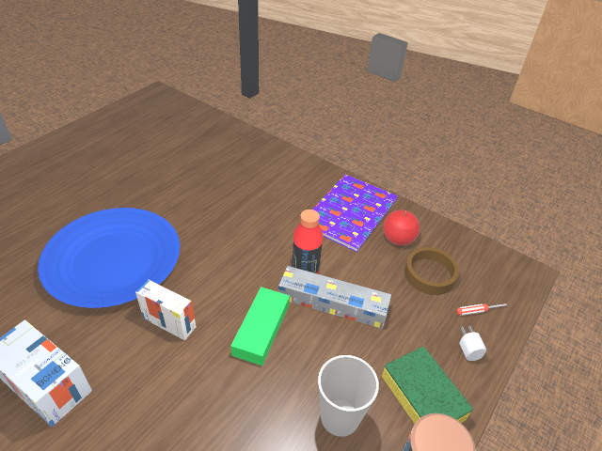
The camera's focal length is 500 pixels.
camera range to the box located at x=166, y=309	0.729 m.
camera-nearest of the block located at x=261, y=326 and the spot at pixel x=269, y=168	The block located at x=261, y=326.
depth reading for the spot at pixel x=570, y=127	2.461 m.
